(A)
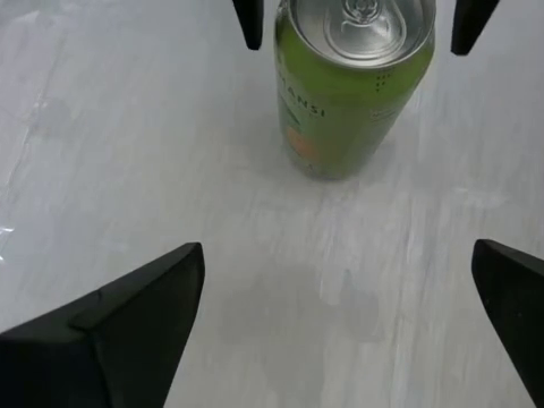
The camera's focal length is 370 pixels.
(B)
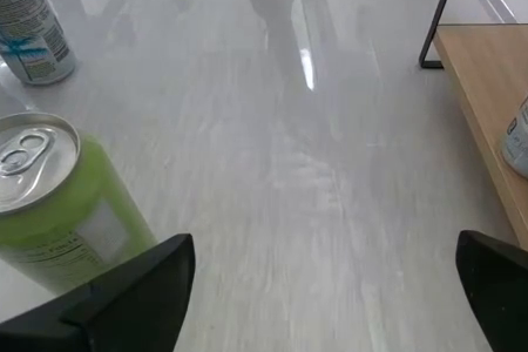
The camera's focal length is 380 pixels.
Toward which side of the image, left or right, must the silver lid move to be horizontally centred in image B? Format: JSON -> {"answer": "right"}
